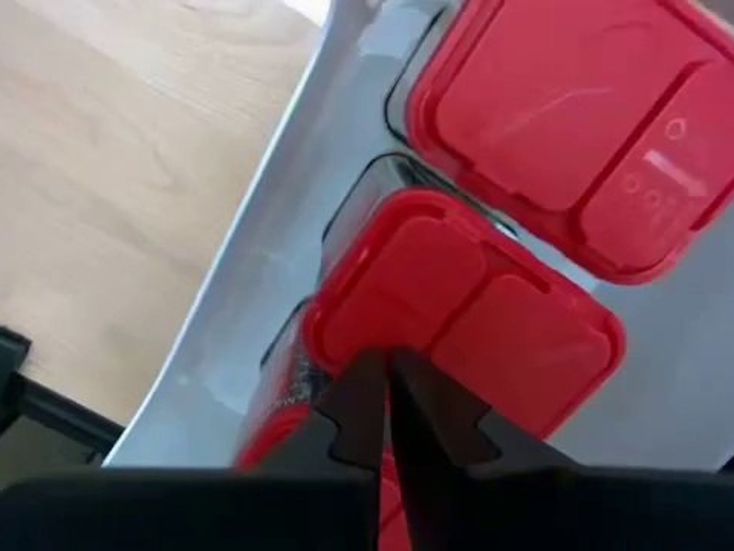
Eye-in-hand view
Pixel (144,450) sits 220mm from the camera.
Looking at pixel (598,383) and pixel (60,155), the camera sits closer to pixel (598,383).
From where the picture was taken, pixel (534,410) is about 116mm away.
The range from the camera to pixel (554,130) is 93mm.
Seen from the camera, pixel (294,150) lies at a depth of 176mm.
